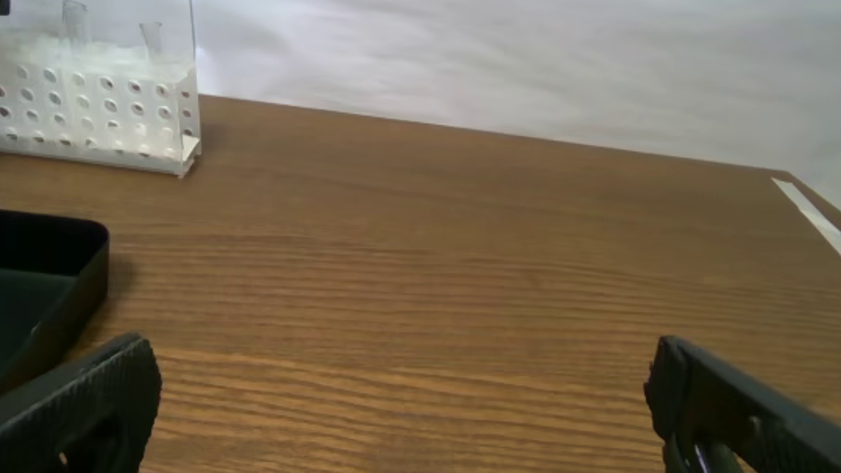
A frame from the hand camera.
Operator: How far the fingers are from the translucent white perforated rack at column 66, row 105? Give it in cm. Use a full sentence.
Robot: Distance from the claw tips to the translucent white perforated rack at column 66, row 105 is estimated at 43.4 cm.
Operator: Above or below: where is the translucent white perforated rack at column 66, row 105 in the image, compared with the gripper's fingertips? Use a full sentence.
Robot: The translucent white perforated rack at column 66, row 105 appears above the gripper's fingertips in the image.
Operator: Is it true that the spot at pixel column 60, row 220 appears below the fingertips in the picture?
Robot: No.
